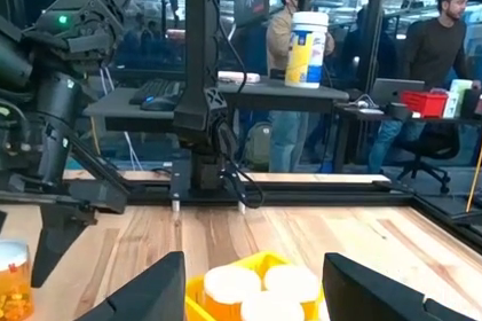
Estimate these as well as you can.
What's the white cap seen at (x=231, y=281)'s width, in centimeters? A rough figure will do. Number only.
4
